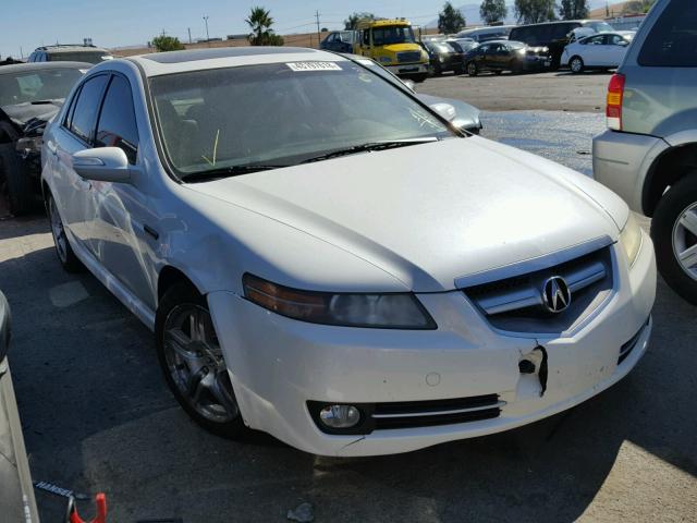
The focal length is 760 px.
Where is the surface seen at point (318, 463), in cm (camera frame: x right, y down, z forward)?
(-12, 81, 305)

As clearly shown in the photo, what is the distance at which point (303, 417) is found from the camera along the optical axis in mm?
2664

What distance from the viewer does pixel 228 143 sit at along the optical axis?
3729mm

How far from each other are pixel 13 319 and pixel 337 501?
121 inches

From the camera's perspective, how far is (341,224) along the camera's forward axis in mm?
2912

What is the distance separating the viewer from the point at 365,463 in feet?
9.90

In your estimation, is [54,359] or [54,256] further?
[54,256]

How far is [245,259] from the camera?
2.79 metres

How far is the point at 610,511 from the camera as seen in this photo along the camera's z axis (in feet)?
8.75

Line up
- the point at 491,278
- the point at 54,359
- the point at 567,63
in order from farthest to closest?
1. the point at 567,63
2. the point at 54,359
3. the point at 491,278

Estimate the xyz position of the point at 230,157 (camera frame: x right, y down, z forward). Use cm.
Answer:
(-57, -50, 366)

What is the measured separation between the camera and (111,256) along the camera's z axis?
430 centimetres

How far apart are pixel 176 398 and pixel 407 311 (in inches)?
52.9

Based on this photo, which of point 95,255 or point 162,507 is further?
point 95,255

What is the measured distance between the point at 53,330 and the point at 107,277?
0.58 meters

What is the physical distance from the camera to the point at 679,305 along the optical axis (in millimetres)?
4414

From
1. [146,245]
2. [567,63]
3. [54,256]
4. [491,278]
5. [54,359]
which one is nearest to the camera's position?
[491,278]

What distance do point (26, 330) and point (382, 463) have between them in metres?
2.79

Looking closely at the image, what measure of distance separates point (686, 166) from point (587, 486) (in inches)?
97.3

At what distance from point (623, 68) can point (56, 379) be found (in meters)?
3.78

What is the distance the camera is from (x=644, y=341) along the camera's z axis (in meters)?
3.21

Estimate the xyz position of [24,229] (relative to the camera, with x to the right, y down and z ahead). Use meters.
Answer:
(-3.21, -0.32, 7.57)
